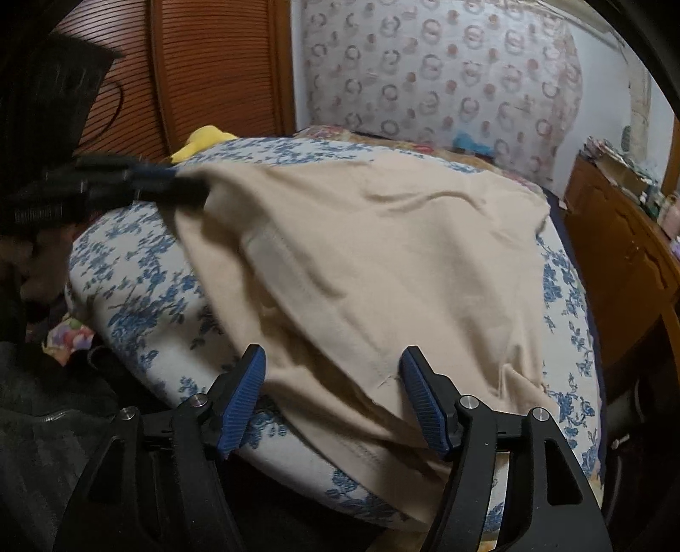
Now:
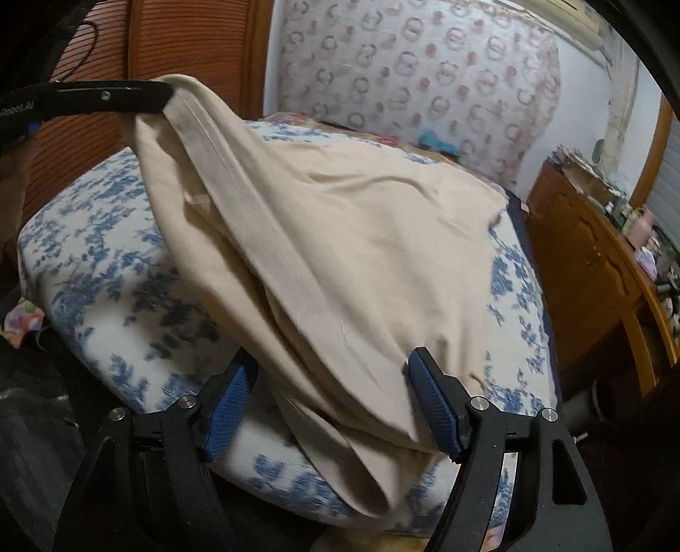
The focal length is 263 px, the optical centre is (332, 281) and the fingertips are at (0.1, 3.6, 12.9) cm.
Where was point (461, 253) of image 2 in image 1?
[514, 264]
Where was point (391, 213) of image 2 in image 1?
[448, 230]
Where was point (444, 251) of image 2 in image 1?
[497, 265]
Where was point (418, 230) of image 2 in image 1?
[471, 246]
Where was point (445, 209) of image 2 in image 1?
[495, 219]
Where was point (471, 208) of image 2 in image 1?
[518, 216]
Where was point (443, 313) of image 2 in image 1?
[511, 325]
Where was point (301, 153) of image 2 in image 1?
[352, 170]
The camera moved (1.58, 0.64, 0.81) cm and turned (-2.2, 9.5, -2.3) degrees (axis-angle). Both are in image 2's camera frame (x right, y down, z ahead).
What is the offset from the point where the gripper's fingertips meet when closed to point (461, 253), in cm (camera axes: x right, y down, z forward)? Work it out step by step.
In image 1: (514, 264)
Lens distortion: too large to triangulate
Depth ≈ 17.8 cm
Right of the camera ≈ 9.6 cm
Down from the camera ≈ -2.1 cm
From the fingertips = (right, down, depth) - fingertips = (9.6, -2.1, 17.8) - (0.1, 3.6, 12.9) = (9.5, -5.7, 4.9) cm
Between the fingers? no
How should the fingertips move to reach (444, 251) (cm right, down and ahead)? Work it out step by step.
In image 1: (497, 265)
Lens distortion: noticeable, but triangulation still works here
With the camera's turn undone = (497, 265) rotated by (2.2, -9.5, 2.3) degrees = (442, 262)
Parallax in y = 262 - 251 = 11 px
Pixels from centre = 262 - 281 = -19 px
Depth = (focal length * move down - pixels from centre * move ahead) / parallax = (263 * 0.64 - (-19) * 0.81) / 11 = (168.32 - (-15.39)) / 11 = 183.71 / 11 = 16.7 cm
Right of the camera ≈ 7.6 cm
Down from the camera ≈ -2.1 cm
From the fingertips = (right, down, depth) - fingertips = (7.6, -2.1, 16.7) - (0.1, 3.6, 12.9) = (7.5, -5.7, 3.8) cm
Between the fingers? no
